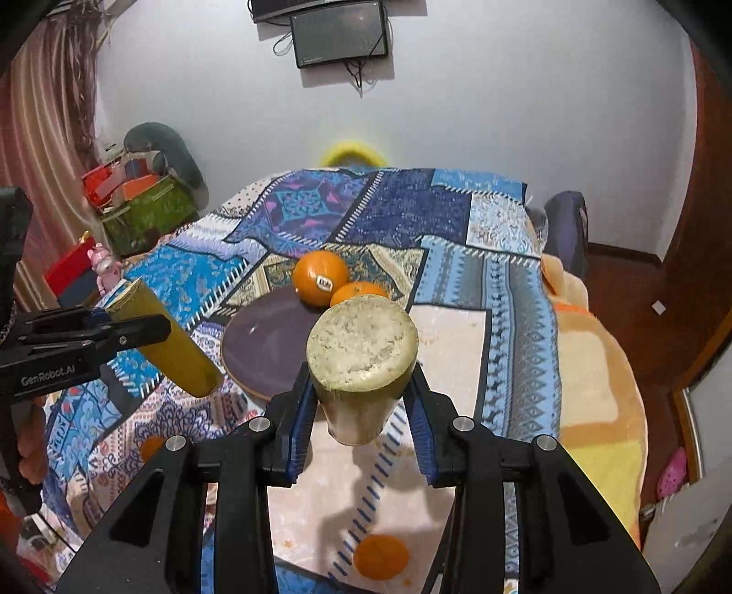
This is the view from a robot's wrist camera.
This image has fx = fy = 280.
How far is point [585, 210] from where the picture was taken (millimetres)?
953 mm from the camera.

depth of point [494, 198]
[millimetres]
Somewhere near 443 mm.

How far is point [550, 225] from me, looking through this camera (millimetres)?
The depth is 1073 mm.

Is point [528, 314] nearer than 200 mm to the camera or not? Yes or no?
no

